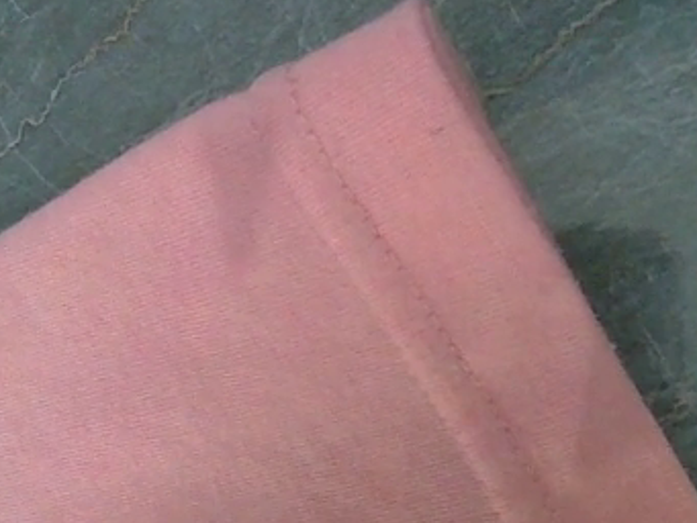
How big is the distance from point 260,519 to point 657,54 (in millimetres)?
82

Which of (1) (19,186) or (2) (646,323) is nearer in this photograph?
(2) (646,323)

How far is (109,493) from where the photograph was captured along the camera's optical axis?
4.50 inches

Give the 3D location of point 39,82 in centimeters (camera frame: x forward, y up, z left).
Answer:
(12.9, 2.8, 4.9)

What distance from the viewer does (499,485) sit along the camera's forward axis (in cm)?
9.8

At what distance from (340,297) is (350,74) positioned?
2.7 cm

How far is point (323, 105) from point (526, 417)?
0.044 metres

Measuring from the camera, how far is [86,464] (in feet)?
0.377

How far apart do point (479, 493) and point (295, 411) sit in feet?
0.085

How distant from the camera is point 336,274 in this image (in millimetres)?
99

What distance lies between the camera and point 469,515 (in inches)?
3.93

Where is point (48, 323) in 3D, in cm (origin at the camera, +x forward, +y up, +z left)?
(11.2, -0.9, 4.2)

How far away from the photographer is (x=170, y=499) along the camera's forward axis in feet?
0.368

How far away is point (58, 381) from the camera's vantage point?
11.4 cm

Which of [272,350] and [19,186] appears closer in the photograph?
[272,350]

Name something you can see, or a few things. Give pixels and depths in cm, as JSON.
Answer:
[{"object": "pink cloth", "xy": [291, 428], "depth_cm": 10.5}]

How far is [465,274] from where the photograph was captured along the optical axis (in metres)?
0.093

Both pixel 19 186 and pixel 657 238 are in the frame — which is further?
pixel 19 186
